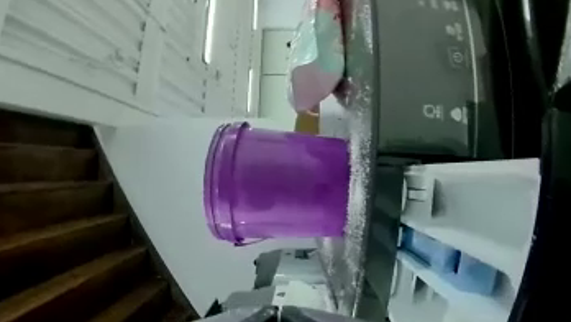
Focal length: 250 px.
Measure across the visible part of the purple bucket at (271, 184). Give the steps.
Actual size ≈ 13.0 cm
Edges: (276, 132), (276, 237)
Size in pixels = 237 − 132 = 105 px
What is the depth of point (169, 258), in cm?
164.8
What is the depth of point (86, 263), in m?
1.146
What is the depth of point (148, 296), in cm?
135.8
